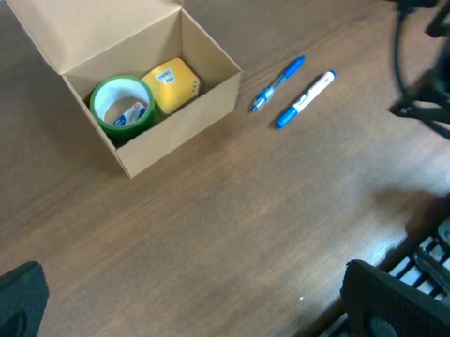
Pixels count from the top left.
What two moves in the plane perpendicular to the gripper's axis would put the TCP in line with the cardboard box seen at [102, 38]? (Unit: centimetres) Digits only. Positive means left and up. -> 12.5, 5.1
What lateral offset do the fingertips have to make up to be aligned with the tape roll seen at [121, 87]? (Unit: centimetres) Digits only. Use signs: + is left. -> 11.5
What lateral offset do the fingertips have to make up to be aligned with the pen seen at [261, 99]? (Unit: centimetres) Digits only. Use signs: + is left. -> -9.9
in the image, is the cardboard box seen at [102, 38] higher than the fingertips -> yes
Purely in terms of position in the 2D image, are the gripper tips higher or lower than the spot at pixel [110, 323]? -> higher
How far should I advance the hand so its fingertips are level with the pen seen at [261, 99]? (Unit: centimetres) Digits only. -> 40.7
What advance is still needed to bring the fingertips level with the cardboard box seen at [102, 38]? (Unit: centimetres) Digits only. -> 36.0
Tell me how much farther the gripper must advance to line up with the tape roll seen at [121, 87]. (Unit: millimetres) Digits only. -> 392
